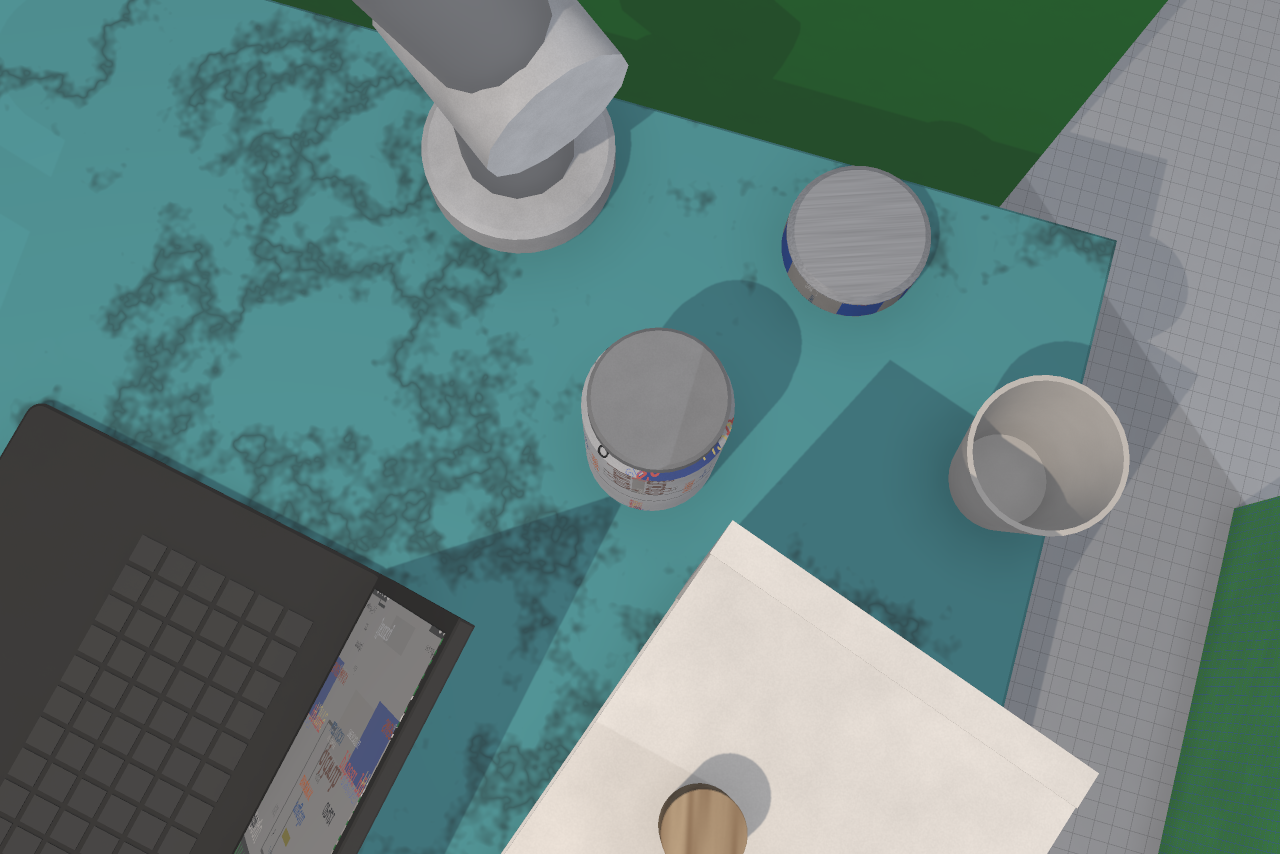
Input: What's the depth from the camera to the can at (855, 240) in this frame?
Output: About 838 mm
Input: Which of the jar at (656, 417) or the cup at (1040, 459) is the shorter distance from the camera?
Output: The jar
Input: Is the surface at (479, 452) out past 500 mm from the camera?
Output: Yes
